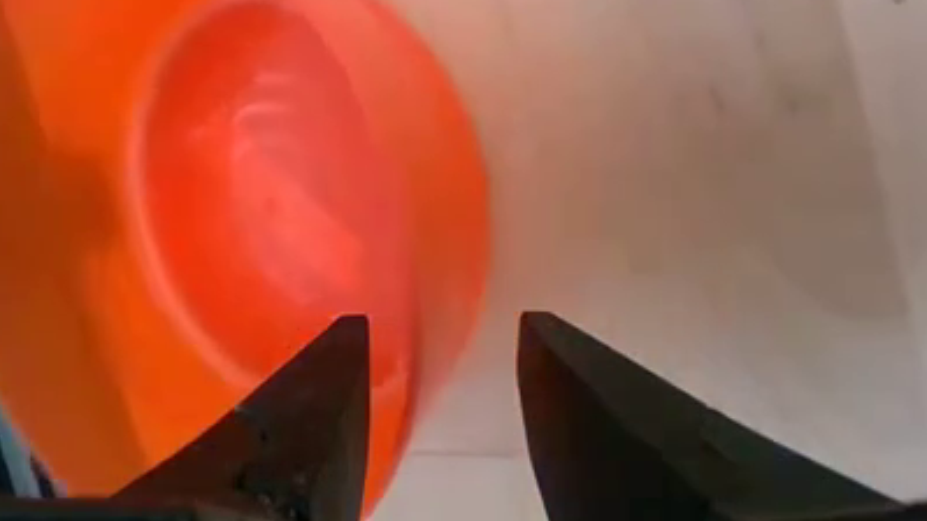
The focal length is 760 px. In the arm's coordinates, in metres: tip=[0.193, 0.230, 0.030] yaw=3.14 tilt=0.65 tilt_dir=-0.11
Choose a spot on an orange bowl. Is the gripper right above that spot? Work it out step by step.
Orange bowl: pixel (207, 163)
Going straight down, the gripper lands at: (531, 280)
Error right in the image: about -0.076 m
Error up in the image: about 0.011 m
Image right, in the arm's axes = (cos(yaw), sin(yaw)) = (cos(3.14), sin(3.14)) = (-1.000, 0.002)
Image up, in the arm's axes = (-sin(yaw), cos(yaw)) = (-0.002, -1.000)
Move = error right * image right + error up * image up = -0.076 * (-1.000, 0.002) + 0.011 * (-0.002, -1.000) = (0.076, -0.011) m
Target = tip + move = (0.193, 0.230) + (0.076, -0.011) = (0.269, 0.219) m
Distance to move = sqrt(0.076^2 + (-0.011)^2) = 0.077 m
Lined up (within 0.02 m)? 0.077 >= 0.02, so no
